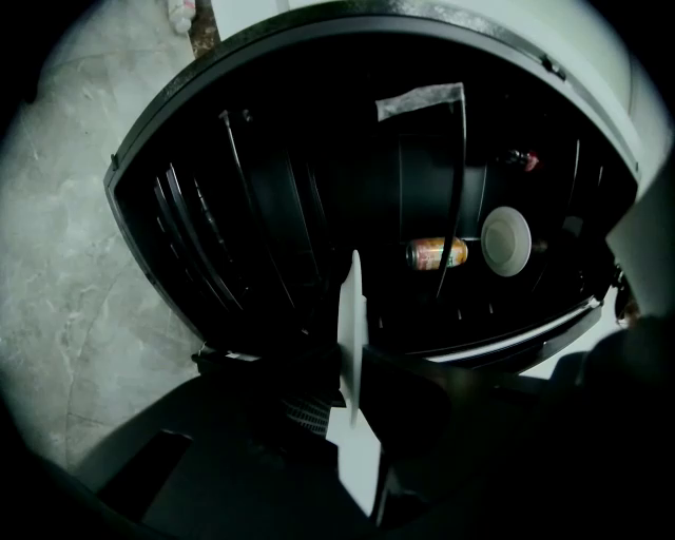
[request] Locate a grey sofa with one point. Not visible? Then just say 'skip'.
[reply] skip
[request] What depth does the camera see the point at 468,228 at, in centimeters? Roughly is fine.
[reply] Looks like 33 centimetres.
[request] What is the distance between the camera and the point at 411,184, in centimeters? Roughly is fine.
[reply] It's about 30 centimetres away.
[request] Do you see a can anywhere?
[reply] Yes
